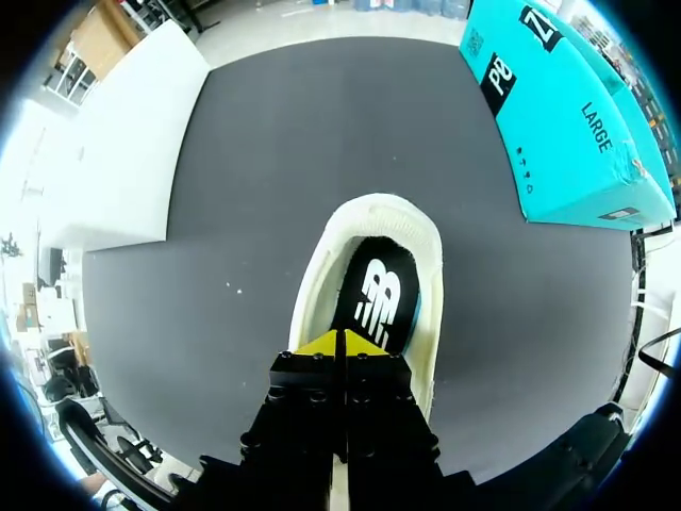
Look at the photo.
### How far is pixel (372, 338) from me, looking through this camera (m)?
In this image, the depth of pixel (372, 338) is roughly 0.143 m.

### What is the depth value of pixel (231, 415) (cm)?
Along the camera's viewing axis, pixel (231, 415) is 18.6 cm out.

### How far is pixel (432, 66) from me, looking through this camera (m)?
The estimated depth of pixel (432, 66) from the camera is 0.204 m.

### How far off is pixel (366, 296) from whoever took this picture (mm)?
From where the picture was taken, pixel (366, 296) is about 142 mm away.

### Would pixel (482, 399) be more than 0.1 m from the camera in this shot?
yes

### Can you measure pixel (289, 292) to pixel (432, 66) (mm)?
From pixel (289, 292) to pixel (432, 66) it is 324 mm.

